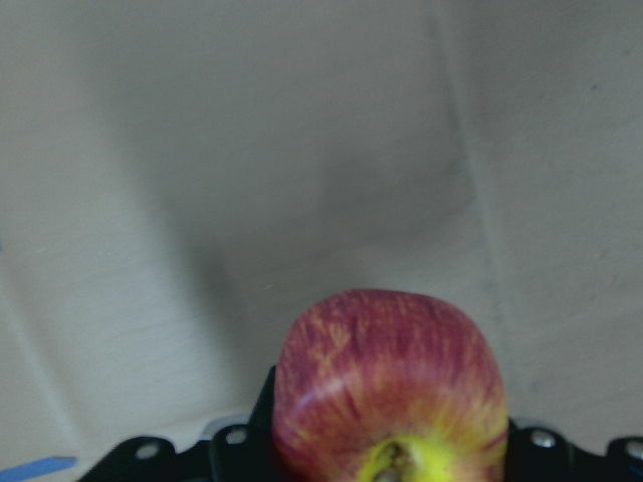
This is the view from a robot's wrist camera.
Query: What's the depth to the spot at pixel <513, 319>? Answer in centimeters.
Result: 24.0 cm
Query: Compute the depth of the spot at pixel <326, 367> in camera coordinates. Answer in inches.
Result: 4.2 in
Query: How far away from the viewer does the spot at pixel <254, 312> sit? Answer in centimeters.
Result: 24.0 cm
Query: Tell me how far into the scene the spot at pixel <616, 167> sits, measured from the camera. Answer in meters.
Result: 0.219 m
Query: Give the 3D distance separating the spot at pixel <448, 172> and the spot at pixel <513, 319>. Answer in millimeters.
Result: 85 mm
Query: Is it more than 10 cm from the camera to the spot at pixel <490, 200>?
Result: yep
